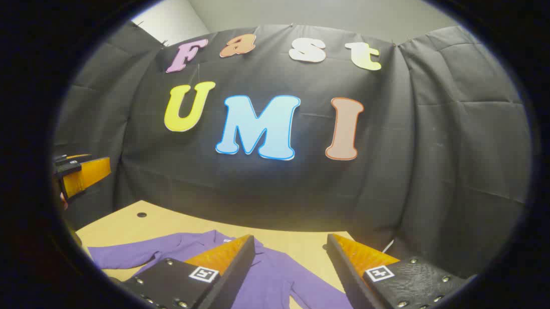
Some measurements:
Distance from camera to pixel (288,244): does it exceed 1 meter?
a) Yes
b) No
b) No
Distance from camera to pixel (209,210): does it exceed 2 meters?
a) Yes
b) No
b) No
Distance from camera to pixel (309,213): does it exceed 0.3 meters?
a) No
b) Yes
b) Yes
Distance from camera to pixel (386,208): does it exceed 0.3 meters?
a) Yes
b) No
a) Yes
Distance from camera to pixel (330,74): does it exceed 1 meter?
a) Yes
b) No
b) No
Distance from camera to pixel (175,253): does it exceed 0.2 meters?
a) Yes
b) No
a) Yes
